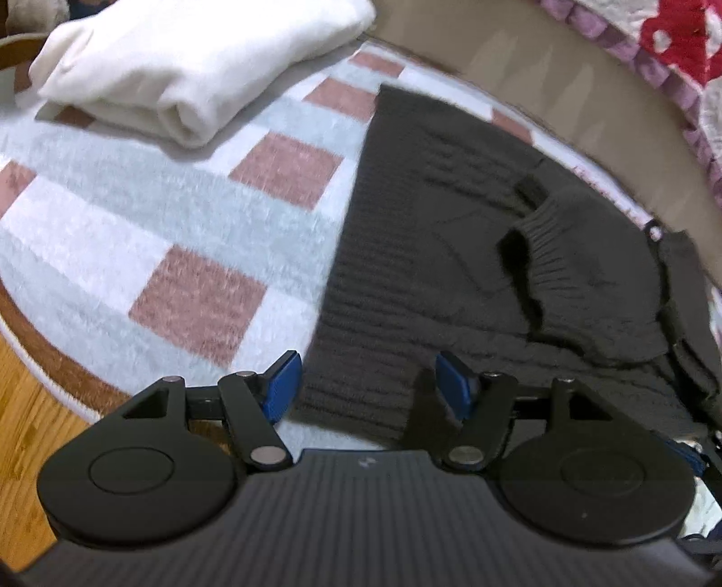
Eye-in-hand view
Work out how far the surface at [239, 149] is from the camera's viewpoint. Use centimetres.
23.8 centimetres
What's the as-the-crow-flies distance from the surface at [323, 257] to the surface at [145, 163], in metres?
0.160 metres
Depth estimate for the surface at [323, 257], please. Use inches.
8.3 inches
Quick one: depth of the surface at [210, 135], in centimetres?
21.7 centimetres
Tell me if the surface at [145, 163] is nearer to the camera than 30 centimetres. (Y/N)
Y
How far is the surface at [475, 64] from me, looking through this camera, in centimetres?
43.6 centimetres
